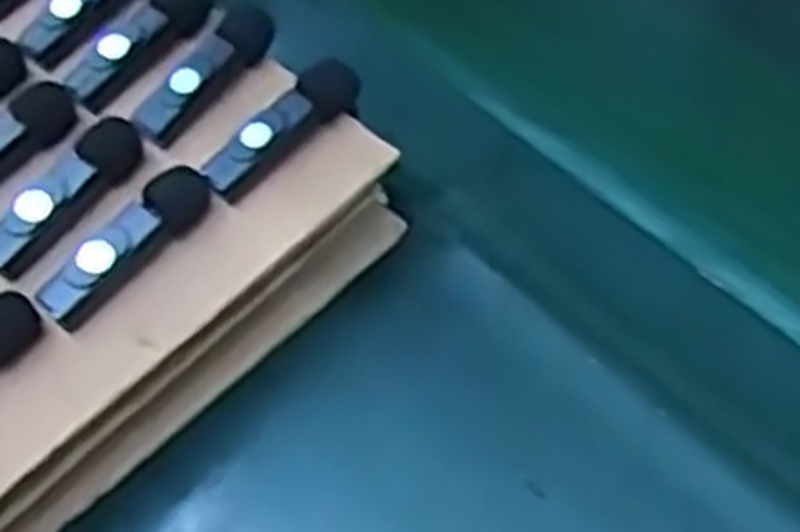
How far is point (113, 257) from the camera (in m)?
0.377
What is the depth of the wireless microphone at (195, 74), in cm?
42.2
